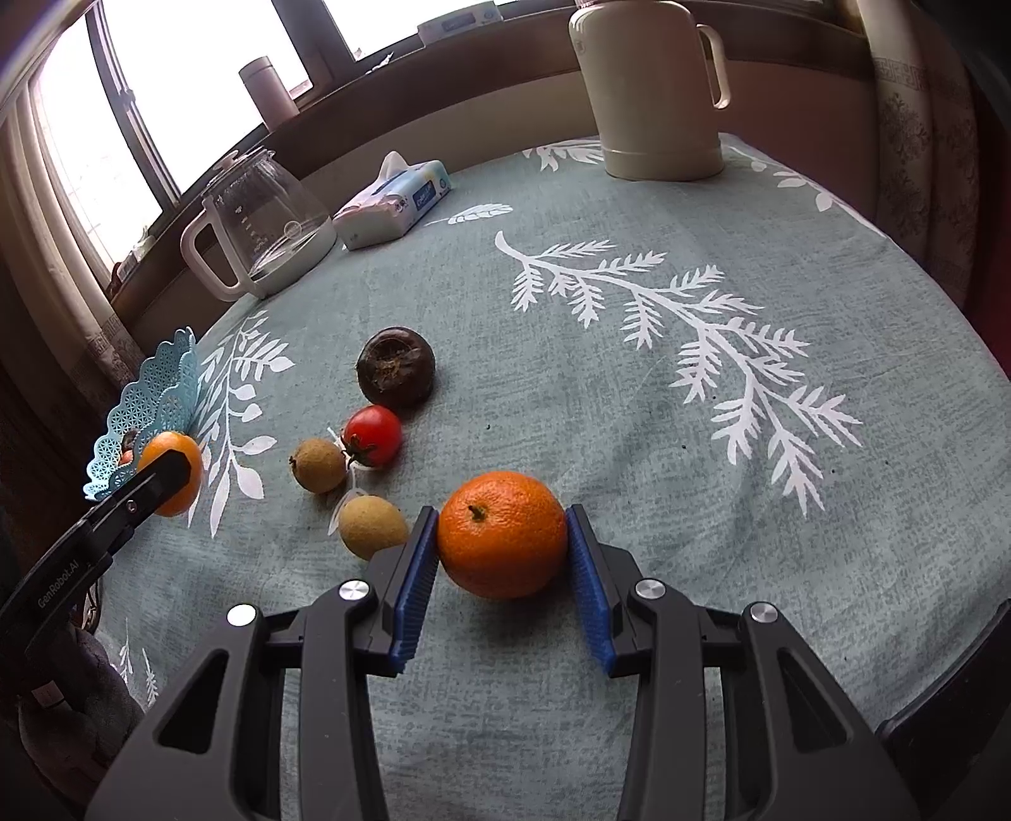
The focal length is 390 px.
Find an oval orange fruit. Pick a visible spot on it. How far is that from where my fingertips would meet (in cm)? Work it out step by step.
Where the fingertips would meet: pixel (505, 524), depth ≈ 12.9 cm
Oval orange fruit: pixel (500, 537), depth ≈ 10.0 cm
Ahead = object depth − fingertip depth = 10.0 − 12.9 = -2.9 cm
Right of the fingertips ≈ -0.2 cm
Down from the fingertips ≈ -0.5 cm
Distance = √(ahead² + right² + down²) = √((-2.9)² + (-0.2)² + (-0.5)²) = 2.9 cm
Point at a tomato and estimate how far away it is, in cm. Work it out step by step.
Position in the image: (373, 434)
Opposite edges: (359, 462), (386, 408)
Size in pixels = √((386 − 359)² + (462 − 408)²) = 60 px
True size ≈ 2.7 cm
Distance = focal length × true size / size in pixels = 390 × 2.7 / 60 = 17.6 cm
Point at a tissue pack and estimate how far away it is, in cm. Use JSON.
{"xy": [402, 195], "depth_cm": 35.5}
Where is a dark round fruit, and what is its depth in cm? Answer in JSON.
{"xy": [395, 366], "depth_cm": 18.6}
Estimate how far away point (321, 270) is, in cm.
38.6
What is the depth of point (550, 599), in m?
0.113
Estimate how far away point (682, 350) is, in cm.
15.8
